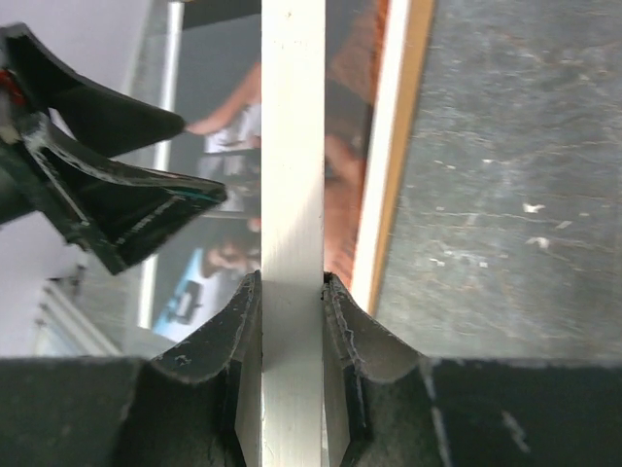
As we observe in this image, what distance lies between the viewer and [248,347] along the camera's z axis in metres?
0.089

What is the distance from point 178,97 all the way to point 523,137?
376 millimetres

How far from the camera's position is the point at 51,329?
2.112 ft

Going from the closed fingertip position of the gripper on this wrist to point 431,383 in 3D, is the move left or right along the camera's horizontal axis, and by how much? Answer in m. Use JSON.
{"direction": "right", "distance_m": 0.017}

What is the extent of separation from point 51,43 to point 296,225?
0.570 meters

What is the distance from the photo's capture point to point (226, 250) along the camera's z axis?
44.7cm

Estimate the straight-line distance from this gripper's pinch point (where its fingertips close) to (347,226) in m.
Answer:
0.227

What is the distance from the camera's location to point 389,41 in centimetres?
35.4

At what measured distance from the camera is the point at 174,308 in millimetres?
492

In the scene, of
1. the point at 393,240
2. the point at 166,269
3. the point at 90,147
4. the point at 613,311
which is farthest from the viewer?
the point at 166,269

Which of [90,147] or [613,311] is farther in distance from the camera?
[90,147]

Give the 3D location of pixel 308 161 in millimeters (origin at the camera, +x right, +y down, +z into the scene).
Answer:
(-1, -22, 128)

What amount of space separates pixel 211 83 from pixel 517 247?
354 millimetres

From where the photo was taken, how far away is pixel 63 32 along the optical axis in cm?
53.2

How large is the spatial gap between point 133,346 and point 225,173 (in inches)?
10.51

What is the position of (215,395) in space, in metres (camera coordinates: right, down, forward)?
(-0.014, 0.023, 0.059)

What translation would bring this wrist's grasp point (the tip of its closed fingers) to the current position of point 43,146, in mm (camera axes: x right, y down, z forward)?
(-110, -55, 29)

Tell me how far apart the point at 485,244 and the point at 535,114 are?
3.85 inches

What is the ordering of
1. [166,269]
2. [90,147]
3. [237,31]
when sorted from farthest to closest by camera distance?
[166,269]
[237,31]
[90,147]

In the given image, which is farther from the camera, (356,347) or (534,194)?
(534,194)

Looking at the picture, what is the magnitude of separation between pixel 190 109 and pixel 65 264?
1.182 ft

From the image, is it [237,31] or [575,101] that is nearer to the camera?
[575,101]

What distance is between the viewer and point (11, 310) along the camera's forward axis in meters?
0.633

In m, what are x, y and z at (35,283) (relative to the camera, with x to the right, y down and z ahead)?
(-0.437, 0.079, 0.649)

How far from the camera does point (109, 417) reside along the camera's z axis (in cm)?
3.4

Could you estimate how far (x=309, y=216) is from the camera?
12.7 centimetres

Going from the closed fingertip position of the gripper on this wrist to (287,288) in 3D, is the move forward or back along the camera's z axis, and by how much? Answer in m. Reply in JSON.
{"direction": "back", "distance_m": 0.023}
